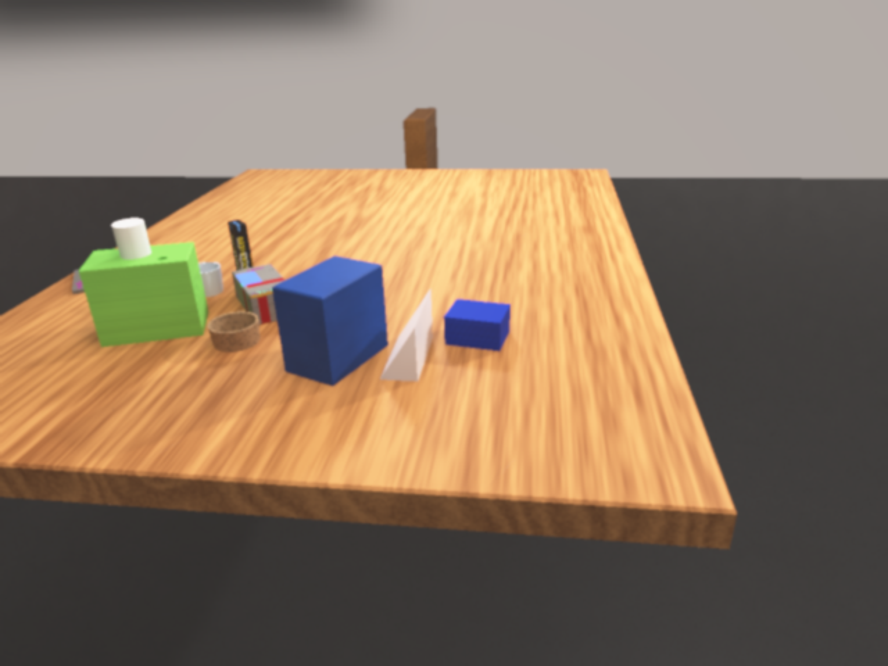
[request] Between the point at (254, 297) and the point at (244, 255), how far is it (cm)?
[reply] approx. 8.7 cm
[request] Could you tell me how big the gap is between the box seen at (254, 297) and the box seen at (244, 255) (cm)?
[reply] approx. 0.9 cm
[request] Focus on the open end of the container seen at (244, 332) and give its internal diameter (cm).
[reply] approx. 3.8 cm
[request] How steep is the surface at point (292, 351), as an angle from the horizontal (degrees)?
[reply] approx. 90°
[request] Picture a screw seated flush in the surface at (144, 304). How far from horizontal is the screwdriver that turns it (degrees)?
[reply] approx. 0°
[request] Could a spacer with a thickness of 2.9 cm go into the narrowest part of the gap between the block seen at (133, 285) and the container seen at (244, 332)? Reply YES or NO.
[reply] NO
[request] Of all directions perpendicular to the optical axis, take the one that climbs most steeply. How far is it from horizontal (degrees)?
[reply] approx. 63°
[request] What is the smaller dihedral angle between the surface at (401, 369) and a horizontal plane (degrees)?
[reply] approx. 90°
